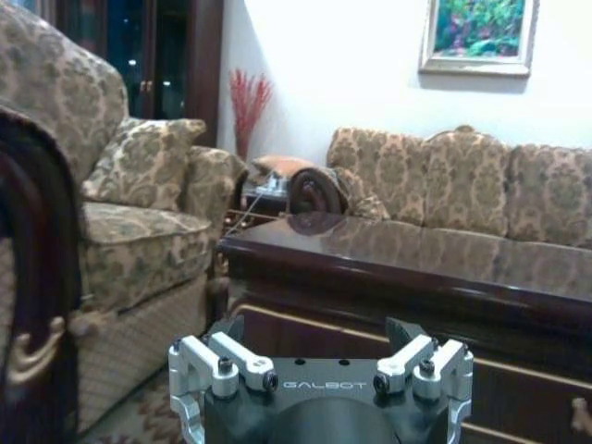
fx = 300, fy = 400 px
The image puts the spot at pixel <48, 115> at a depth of one hundred nineteen centimetres.
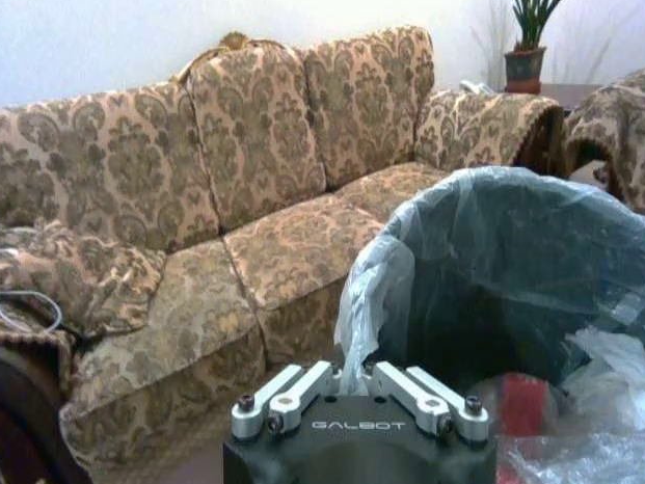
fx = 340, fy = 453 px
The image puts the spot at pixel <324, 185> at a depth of one hundred seventy centimetres.
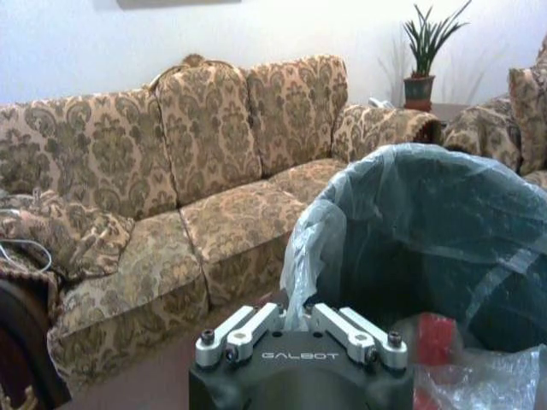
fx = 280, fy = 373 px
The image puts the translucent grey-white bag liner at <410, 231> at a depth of twenty-seven centimetres.
